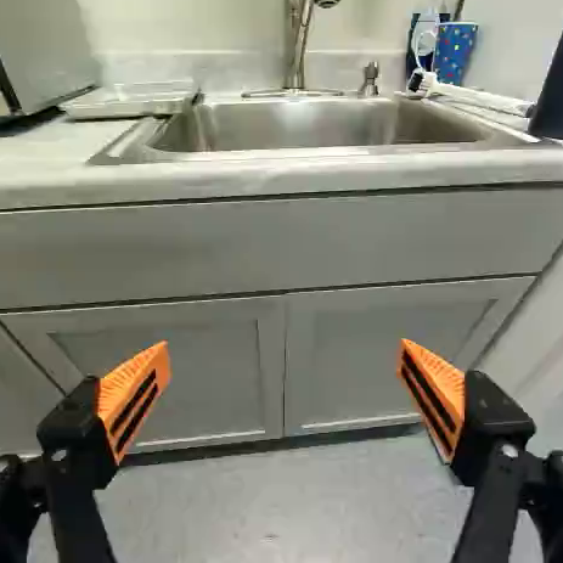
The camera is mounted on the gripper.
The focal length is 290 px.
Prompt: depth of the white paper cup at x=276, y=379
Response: No white paper cup visible.

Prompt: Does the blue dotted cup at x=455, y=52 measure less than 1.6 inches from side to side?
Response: No.

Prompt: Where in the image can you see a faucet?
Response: x=300, y=34

